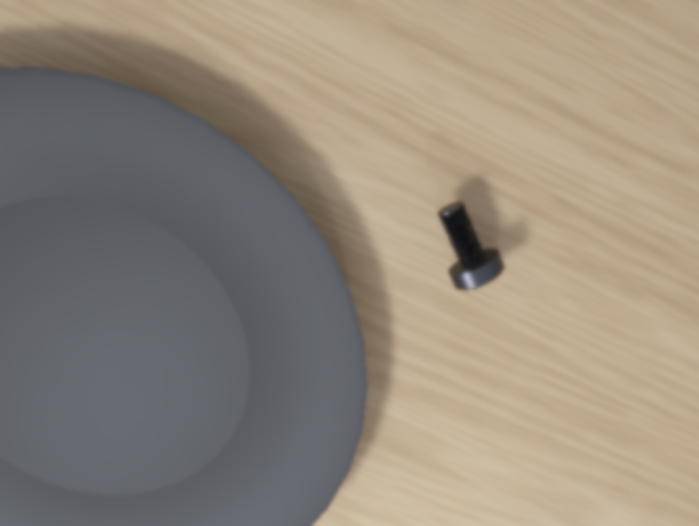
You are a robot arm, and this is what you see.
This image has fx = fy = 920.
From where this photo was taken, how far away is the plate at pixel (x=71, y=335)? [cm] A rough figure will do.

42 centimeters

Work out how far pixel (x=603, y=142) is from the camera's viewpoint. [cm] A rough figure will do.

36 centimeters

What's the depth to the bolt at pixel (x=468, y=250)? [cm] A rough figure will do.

37 centimeters

